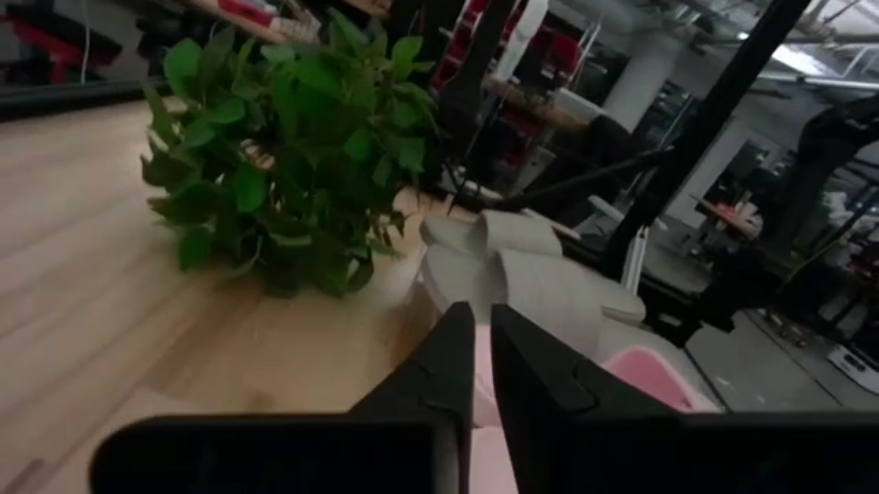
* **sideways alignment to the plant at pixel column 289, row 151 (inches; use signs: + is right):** -4.6
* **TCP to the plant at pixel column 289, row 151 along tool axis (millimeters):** 218
